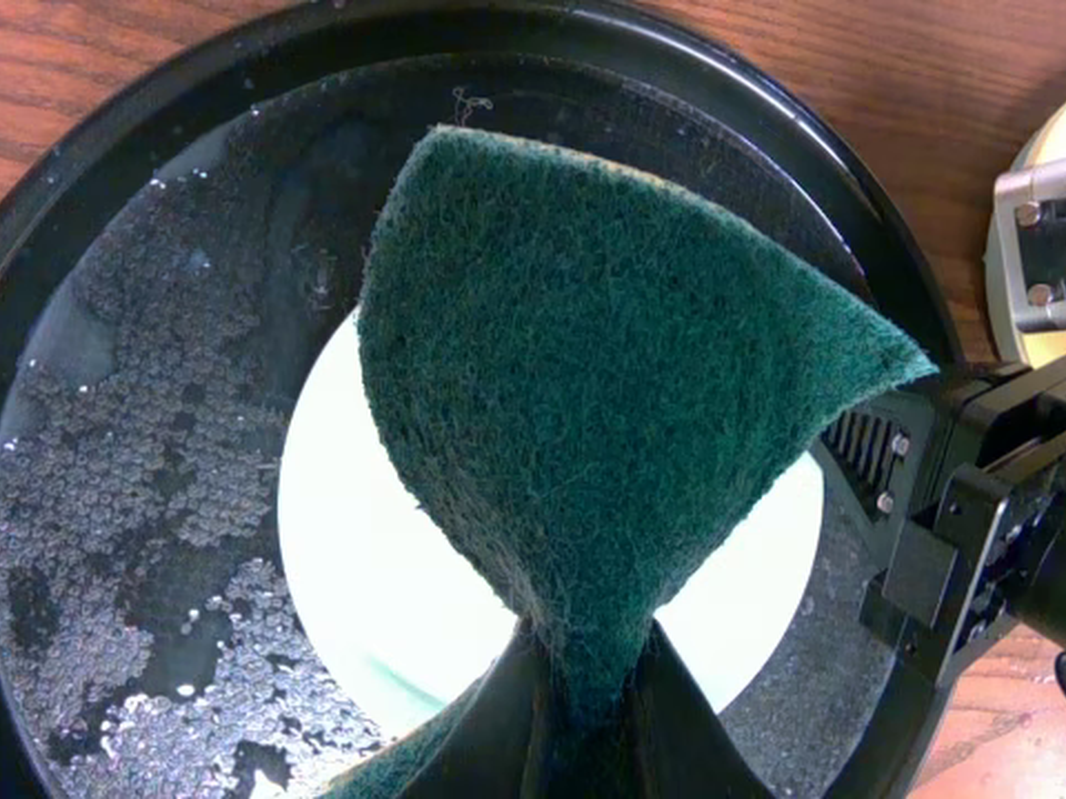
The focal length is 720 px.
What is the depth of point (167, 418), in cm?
21.6
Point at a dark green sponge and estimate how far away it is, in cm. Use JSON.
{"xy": [616, 356], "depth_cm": 8.0}
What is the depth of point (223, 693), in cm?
22.1
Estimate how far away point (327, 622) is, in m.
0.230
